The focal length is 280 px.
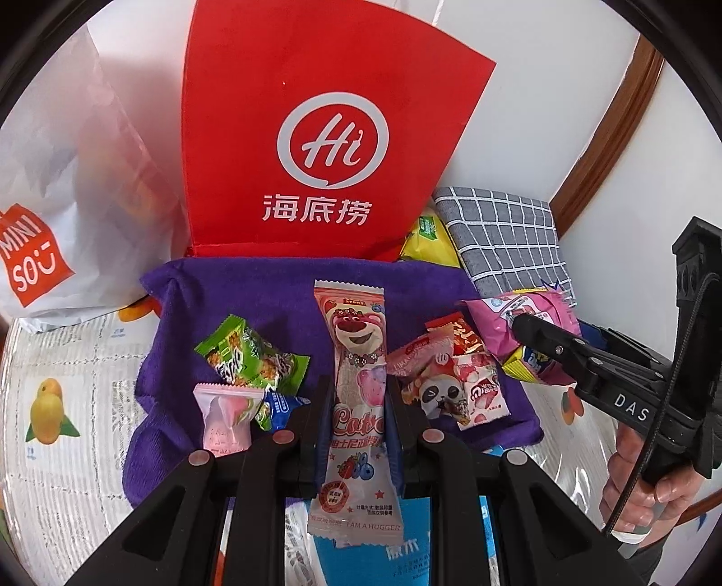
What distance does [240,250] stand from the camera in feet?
0.784

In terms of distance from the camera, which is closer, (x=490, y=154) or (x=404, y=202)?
(x=404, y=202)

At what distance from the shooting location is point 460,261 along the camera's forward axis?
339 mm

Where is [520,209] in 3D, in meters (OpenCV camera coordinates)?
(0.292, -0.185, 0.405)

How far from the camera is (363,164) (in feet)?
0.653

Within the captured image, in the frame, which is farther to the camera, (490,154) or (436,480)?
(490,154)

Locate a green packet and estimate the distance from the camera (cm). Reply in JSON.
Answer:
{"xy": [252, 356], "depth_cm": 17.1}

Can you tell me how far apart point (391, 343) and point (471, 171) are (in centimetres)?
31.4

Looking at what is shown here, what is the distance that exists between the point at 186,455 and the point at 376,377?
0.151 m

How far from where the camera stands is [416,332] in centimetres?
29.1

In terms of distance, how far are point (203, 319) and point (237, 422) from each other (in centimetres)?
10.9

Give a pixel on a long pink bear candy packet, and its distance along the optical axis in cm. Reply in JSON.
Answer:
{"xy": [356, 361], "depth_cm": 11.2}

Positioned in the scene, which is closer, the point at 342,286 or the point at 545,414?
the point at 342,286

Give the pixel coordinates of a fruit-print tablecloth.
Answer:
[57, 406]

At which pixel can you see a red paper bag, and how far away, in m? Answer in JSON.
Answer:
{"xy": [316, 135], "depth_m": 0.168}

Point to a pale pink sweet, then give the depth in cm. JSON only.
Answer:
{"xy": [228, 418], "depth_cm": 16.0}

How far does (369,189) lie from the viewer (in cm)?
22.2

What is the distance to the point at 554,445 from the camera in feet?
0.833

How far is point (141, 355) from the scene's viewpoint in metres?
0.188

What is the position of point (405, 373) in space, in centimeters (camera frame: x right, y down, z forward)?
(4.0, 4.7, 21.4)

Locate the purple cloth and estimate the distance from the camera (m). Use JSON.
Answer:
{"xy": [252, 288], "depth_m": 0.252}

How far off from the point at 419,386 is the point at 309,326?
11.5 cm

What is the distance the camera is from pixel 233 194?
190mm
